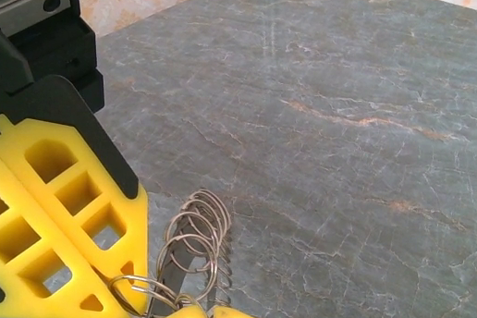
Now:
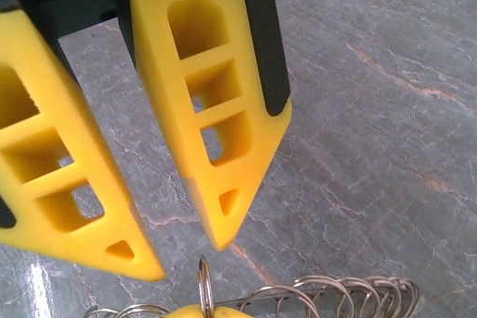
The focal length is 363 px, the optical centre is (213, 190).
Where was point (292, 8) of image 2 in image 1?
[224, 82]
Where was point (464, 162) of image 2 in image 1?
[419, 176]
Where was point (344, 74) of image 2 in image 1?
[285, 126]
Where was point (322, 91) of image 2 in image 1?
[268, 147]
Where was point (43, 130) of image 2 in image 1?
moved
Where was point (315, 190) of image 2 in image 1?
[285, 243]
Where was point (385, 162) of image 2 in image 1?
[344, 197]
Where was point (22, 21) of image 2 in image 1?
moved
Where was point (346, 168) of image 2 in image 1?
[309, 213]
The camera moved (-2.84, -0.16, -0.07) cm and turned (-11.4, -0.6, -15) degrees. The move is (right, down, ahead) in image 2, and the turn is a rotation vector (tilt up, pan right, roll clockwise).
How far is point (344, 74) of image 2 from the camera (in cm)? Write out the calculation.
In image 1: (285, 126)
Lens distortion: small
Without the rotation = (285, 126) rotated by (11.4, 0.6, 15) degrees = (317, 72)
Shift in x = 317 - 344 = -27 px
Pixels from centre = 317 - 213 = 104 px
Depth = (focal length × move right - pixels from centre × move ahead) / shift = (363 × (-2.84) - 104 × (-0.07)) / (-27) = (-1030.92 - (-7.28)) / (-27) = -1023.64 / (-27) = 37.9 cm
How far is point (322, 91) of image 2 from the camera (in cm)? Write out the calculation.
In image 1: (268, 147)
Lens distortion: small
Without the rotation = (268, 147) rotated by (11.4, 0.6, 15) degrees = (294, 89)
Shift in x = 294 - 322 = -28 px
Pixels from centre = 294 - 213 = 81 px
Depth = (focal length × move right - pixels from centre × move ahead) / shift = (363 × (-2.84) - 81 × (-0.07)) / (-28) = (-1030.92 - (-5.67)) / (-28) = -1025.25 / (-28) = 36.6 cm
